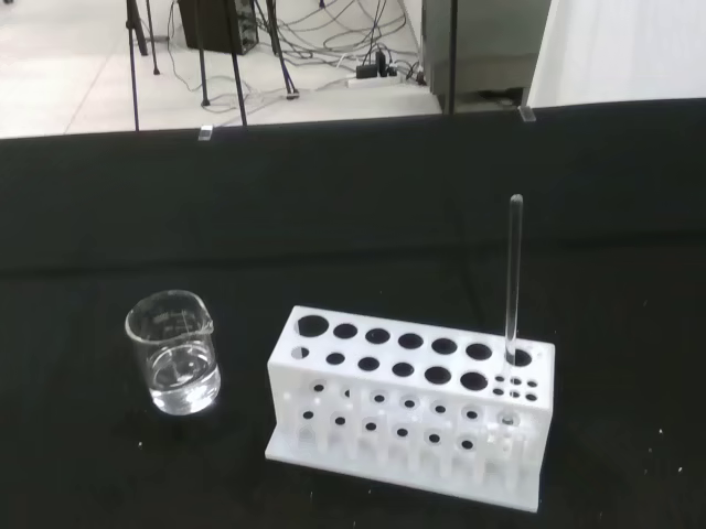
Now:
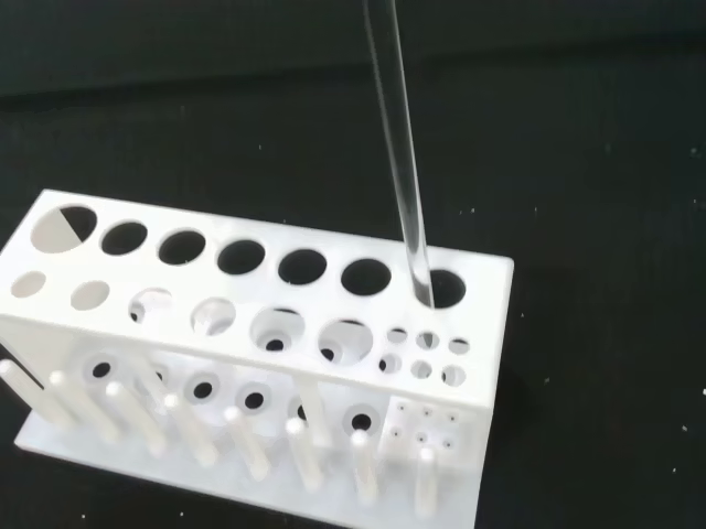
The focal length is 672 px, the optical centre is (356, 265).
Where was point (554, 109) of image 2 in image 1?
[562, 276]
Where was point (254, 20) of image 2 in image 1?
[365, 216]
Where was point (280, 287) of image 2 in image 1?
[435, 355]
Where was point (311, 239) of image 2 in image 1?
[447, 333]
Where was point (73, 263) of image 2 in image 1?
[321, 342]
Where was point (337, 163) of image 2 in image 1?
[431, 303]
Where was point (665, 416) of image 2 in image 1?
[641, 444]
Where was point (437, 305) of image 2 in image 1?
[518, 365]
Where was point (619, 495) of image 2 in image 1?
[618, 483]
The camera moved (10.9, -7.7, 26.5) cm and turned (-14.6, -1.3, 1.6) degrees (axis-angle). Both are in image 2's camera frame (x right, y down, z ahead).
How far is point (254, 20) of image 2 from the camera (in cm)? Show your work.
Match in image 1: (365, 216)
Lens distortion: small
Without the rotation = (365, 216) rotated by (14.6, 1.3, -1.6) degrees = (377, 36)
Disparity in x = 377 - 254 = 123 px
Pixels from centre = 377 - 356 = 21 px
Depth = (focal length · move right - pixels from centre · move ahead) / disparity = (672 · 10.9 - 21 · 26.5) / 123 = (7324.8 - 556.5) / 123 = 6768.3 / 123 = 55.0 cm
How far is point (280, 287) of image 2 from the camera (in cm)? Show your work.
Match in image 1: (435, 355)
Lens distortion: small
Without the rotation = (435, 355) rotated by (14.6, 1.3, -1.6) degrees = (451, 180)
Disparity in x = 451 - 280 = 171 px
Pixels from centre = 451 - 356 = 95 px
Depth = (focal length · move right - pixels from centre · move ahead) / disparity = (672 · 10.9 - 95 · 26.5) / 171 = (7324.8 - 2517.5) / 171 = 4807.3 / 171 = 28.1 cm
